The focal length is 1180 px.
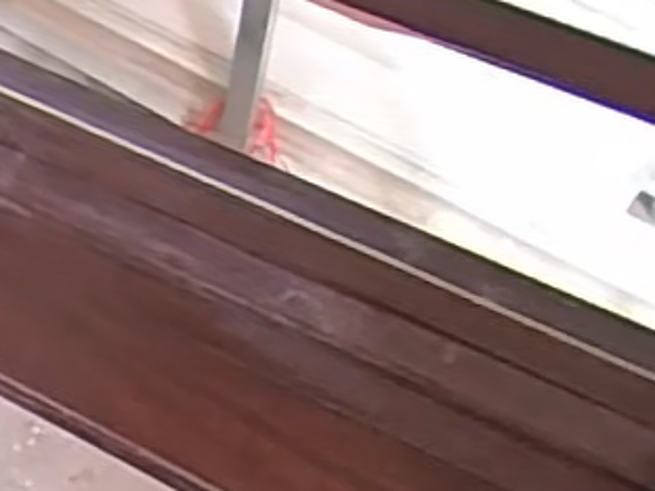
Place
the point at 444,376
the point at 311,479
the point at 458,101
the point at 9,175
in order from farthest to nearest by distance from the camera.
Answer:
the point at 458,101
the point at 9,175
the point at 444,376
the point at 311,479

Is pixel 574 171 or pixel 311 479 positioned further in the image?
pixel 574 171

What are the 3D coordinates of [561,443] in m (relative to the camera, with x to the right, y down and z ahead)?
(0.072, 0.061, 0.367)

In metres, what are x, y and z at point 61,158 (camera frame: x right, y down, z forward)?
(-0.102, -0.033, 0.447)

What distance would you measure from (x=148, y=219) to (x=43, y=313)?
0.058 metres

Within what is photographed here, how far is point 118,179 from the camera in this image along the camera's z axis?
1.441 feet

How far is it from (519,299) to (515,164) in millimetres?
1389

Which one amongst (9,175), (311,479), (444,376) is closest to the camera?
(311,479)

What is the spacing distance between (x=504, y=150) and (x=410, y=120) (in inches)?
5.89

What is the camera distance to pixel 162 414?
354mm

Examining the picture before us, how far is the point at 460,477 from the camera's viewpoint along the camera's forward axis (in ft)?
1.166

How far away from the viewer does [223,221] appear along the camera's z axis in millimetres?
426

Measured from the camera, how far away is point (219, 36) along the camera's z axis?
5.988ft

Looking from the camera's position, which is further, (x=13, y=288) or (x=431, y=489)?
(x=13, y=288)

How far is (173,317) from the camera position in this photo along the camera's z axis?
0.393 metres

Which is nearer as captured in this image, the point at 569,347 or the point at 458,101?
the point at 569,347

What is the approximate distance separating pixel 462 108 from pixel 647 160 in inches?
10.61

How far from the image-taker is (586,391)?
1.255 ft

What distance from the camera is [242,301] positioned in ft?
1.312

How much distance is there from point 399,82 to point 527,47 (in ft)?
4.029

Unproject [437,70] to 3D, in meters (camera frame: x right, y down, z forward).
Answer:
(0.158, -0.252, 1.707)

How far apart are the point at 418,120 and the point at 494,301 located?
1401 millimetres

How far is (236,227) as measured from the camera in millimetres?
425
